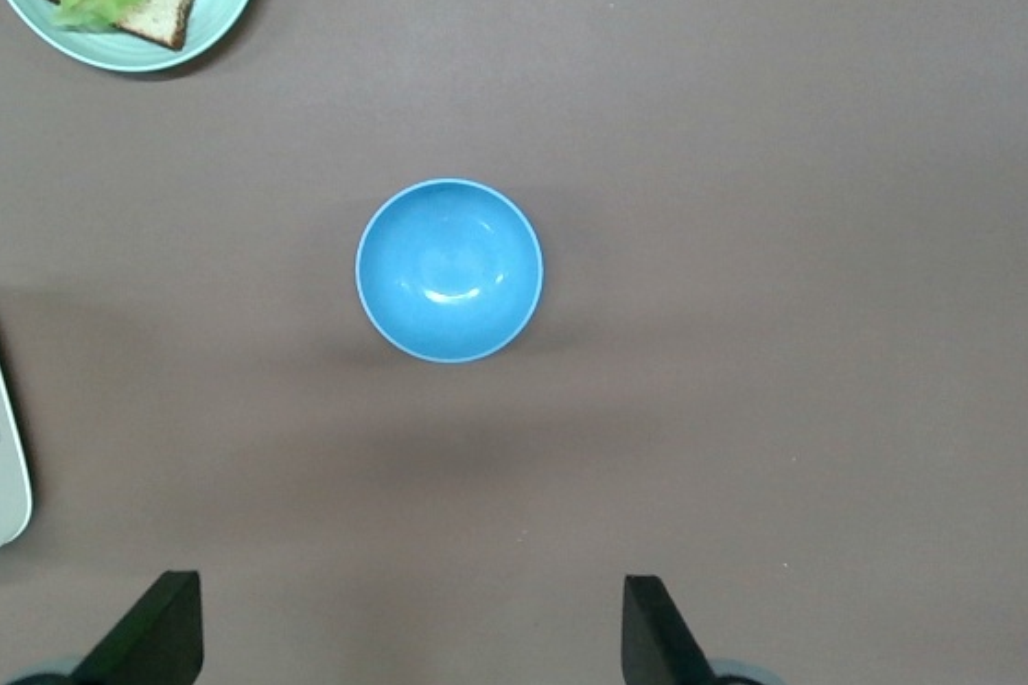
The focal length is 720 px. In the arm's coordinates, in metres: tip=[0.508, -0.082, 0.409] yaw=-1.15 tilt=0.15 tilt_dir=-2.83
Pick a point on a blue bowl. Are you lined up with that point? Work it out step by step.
Blue bowl: pixel (448, 256)
Going straight down, the gripper lands at: (455, 281)
Error right in the picture ≈ -0.005 m
Error up in the picture ≈ 0.019 m
Picture right, in the arm's axes = (cos(yaw), sin(yaw)) = (cos(-1.15), sin(-1.15)) = (0.408, -0.913)
Picture up, in the arm's axes = (-sin(yaw), cos(yaw)) = (0.913, 0.408)
Move = error right × picture right + error up × picture up = -0.005 × (0.408, -0.913) + 0.019 × (0.913, 0.408) = (0.015, 0.012) m
Goal = tip + move = (0.508, -0.082) + (0.015, 0.012) = (0.523, -0.070) m
Distance to move = √(0.015² + 0.012²) = 0.019 m
Lined up (within 0.02 m)? 0.019 < 0.02, so yes
